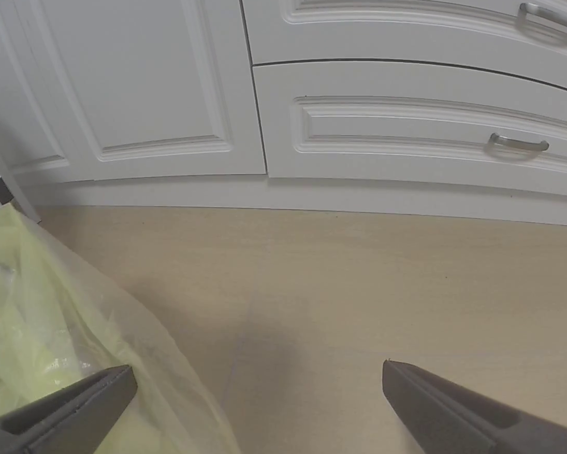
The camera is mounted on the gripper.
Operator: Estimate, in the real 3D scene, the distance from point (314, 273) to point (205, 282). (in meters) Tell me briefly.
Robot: The vector from point (314, 273) to point (205, 282) has a length of 0.168 meters.
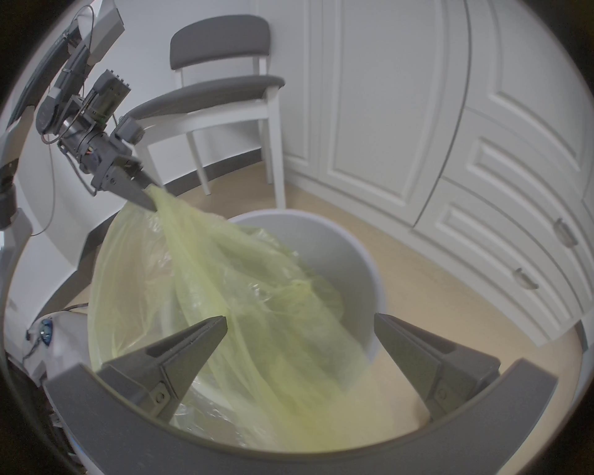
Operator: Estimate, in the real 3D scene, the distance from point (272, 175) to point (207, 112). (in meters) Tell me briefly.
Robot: The vector from point (272, 175) to point (207, 112) has a length of 0.517 meters.
